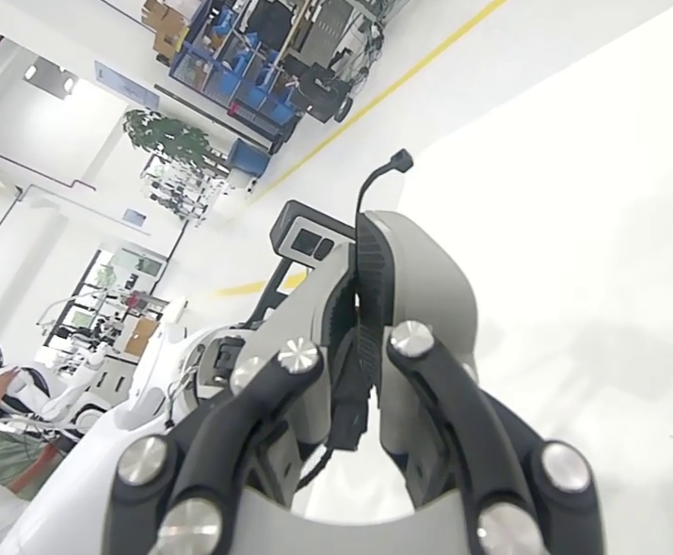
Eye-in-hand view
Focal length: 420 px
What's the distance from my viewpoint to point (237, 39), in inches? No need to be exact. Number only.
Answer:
167
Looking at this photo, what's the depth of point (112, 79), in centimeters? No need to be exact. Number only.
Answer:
470
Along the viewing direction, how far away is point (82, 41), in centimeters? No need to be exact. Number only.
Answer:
427
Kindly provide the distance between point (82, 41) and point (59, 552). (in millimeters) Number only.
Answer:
5377
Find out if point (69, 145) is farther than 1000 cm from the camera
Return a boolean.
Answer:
False
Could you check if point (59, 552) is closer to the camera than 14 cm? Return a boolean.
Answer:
False
